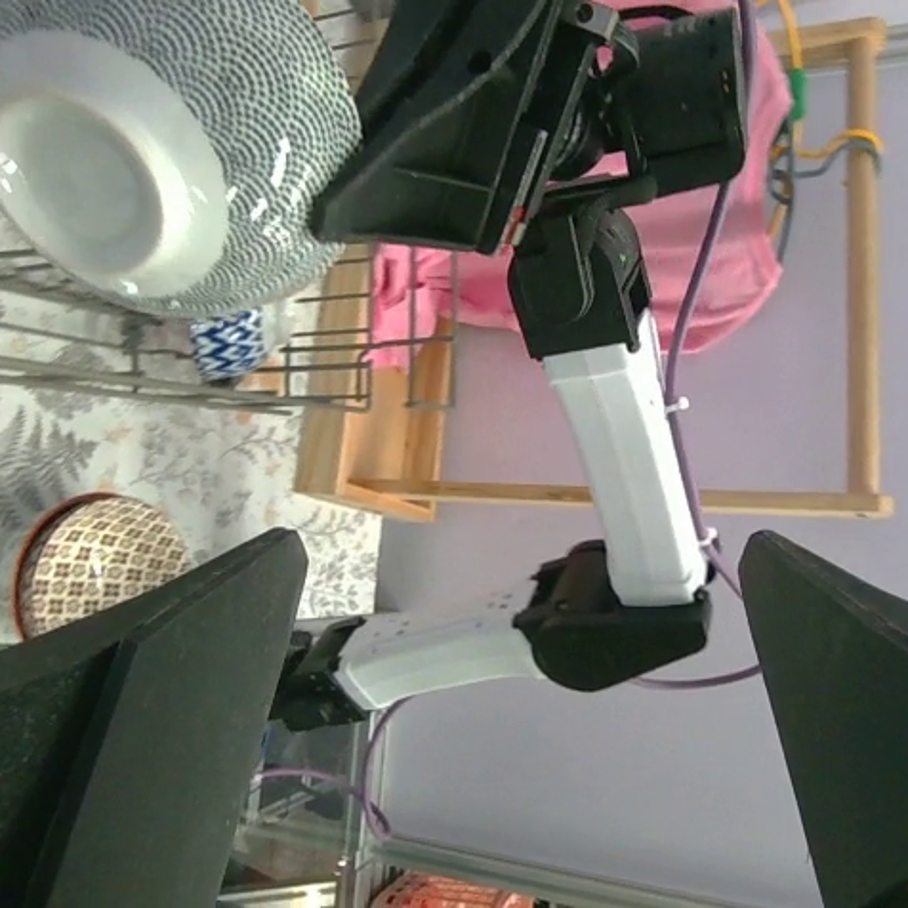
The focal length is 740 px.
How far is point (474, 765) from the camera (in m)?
0.958
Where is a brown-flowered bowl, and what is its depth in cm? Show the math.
Position in the image: (100, 550)
Edges: (12, 585), (169, 520)
Size in pixels = √((169 − 12)² + (585 − 520)²) = 170 px
Actual size ≈ 10.5 cm
Distance from the camera = focal length × actual size / size in pixels = 740 × 10.5 / 170 = 45.7 cm
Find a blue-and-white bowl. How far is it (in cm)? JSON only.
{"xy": [159, 136], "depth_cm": 17.9}
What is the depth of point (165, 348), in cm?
61.3
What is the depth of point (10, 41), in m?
0.174
